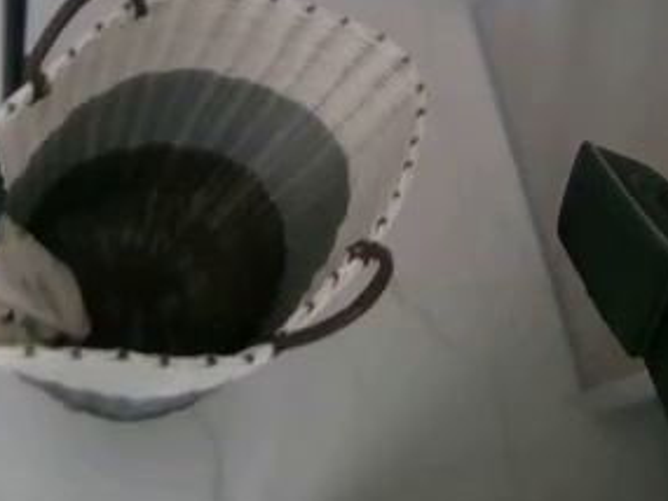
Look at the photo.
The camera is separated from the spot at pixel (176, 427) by 3.3 feet.
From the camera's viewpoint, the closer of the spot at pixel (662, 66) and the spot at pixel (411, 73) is the spot at pixel (411, 73).
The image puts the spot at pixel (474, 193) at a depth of 4.4 feet.
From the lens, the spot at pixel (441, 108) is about 4.5 feet away.
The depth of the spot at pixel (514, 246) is 4.4 feet.
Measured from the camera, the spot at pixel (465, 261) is 4.2 feet away.
